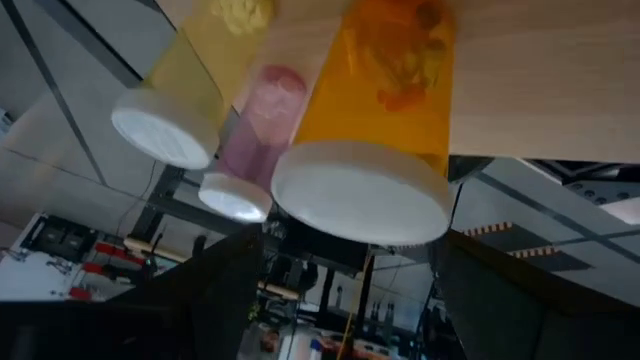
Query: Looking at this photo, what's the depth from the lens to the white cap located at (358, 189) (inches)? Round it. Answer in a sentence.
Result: The depth is 3 in.
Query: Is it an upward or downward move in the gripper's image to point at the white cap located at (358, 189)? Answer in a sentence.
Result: Nudge it up.
